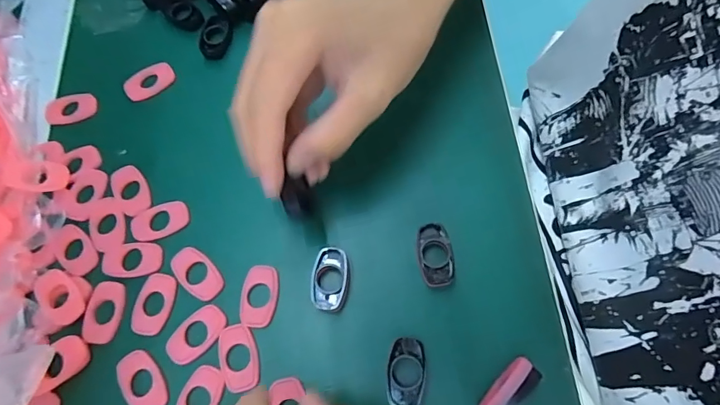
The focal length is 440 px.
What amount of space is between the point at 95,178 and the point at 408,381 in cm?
21.8

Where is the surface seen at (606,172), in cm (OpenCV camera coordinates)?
(17.8, -2.2, 31.7)

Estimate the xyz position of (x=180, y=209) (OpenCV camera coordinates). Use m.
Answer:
(-0.105, 0.004, 0.256)

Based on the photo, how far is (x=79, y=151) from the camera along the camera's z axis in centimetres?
27.5

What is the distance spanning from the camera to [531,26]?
0.51m

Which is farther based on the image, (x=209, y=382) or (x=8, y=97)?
(x=8, y=97)

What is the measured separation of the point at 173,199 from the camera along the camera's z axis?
259mm

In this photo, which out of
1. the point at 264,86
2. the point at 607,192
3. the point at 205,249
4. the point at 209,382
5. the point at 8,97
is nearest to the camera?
the point at 264,86

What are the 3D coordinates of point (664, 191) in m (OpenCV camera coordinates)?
(0.198, -0.007, 0.285)

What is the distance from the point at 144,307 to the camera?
23.6cm

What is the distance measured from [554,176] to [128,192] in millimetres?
314

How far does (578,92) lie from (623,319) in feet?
0.57

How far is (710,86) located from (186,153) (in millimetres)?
304

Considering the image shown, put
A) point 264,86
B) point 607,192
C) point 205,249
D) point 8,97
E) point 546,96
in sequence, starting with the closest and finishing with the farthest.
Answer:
point 264,86
point 205,249
point 8,97
point 607,192
point 546,96

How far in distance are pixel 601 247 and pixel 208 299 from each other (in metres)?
0.28

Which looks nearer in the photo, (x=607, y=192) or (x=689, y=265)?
(x=689, y=265)

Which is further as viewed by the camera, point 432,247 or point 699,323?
point 699,323

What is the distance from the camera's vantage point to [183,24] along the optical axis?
30.6cm

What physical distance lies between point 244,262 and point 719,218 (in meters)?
0.28

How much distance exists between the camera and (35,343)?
0.23 m

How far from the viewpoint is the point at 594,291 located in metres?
0.33

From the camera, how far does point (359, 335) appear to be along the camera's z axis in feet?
0.85

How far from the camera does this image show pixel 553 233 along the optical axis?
1.216 feet
